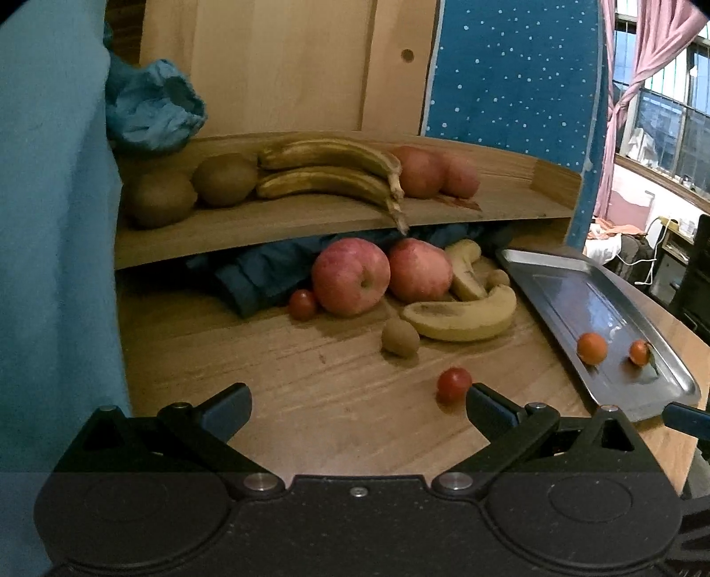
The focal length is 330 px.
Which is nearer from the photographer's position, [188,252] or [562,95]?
[188,252]

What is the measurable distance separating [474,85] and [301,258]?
0.389 m

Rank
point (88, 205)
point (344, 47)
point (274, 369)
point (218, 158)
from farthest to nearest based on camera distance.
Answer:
point (344, 47) > point (218, 158) > point (274, 369) > point (88, 205)

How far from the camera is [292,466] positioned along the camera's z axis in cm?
16.6

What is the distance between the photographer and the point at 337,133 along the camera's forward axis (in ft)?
1.131

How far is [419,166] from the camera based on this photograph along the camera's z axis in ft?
1.145

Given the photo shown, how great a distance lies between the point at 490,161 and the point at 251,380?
19.40 inches

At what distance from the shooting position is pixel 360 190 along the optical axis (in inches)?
12.96

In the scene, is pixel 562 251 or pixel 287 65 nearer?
pixel 287 65

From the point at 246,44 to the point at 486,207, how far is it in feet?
1.170

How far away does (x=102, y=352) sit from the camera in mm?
133

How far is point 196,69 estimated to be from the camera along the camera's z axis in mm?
251

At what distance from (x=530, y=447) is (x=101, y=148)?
0.890 feet

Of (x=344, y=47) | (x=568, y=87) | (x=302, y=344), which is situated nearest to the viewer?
(x=302, y=344)

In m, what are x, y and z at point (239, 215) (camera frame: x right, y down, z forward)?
(-0.107, -0.081, 0.280)

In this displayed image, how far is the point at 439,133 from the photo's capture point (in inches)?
17.20

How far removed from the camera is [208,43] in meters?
0.237

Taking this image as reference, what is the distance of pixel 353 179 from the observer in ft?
1.087

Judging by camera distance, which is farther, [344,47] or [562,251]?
[562,251]

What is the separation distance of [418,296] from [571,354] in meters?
0.152

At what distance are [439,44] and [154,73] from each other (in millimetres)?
361

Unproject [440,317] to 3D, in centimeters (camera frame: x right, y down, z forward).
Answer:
(6.6, 0.9, 26.0)

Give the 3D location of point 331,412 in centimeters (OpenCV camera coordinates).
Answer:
(-1.7, 6.7, 20.2)
